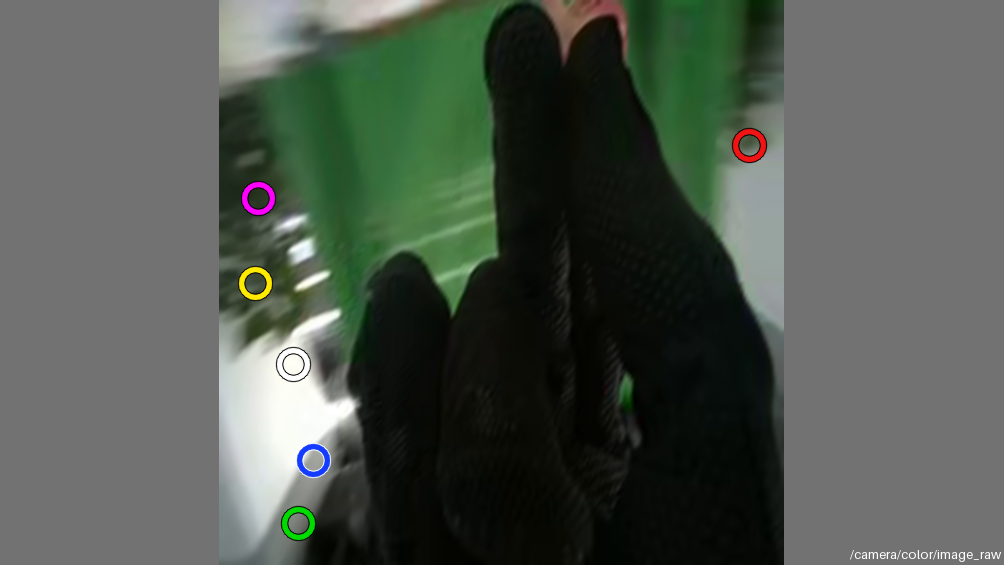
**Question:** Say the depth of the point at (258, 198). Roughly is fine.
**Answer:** Depth: 2.4 meters.

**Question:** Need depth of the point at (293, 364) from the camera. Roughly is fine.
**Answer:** Around 3.0 meters.

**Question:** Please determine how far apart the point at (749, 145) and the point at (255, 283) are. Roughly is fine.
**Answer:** I get 4.2 meters.

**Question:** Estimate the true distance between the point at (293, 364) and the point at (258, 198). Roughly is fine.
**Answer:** Somewhere around 1.1 meters.

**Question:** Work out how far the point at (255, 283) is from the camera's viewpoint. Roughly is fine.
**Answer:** I'd estimate 2.5 meters.

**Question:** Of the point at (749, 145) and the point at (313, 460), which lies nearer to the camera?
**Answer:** The point at (749, 145) is nearer the lens.

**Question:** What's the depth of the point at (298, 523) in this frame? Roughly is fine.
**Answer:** Somewhere near 2.8 meters.

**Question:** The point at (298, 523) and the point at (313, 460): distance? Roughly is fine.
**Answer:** Roughly 0.4 meters.

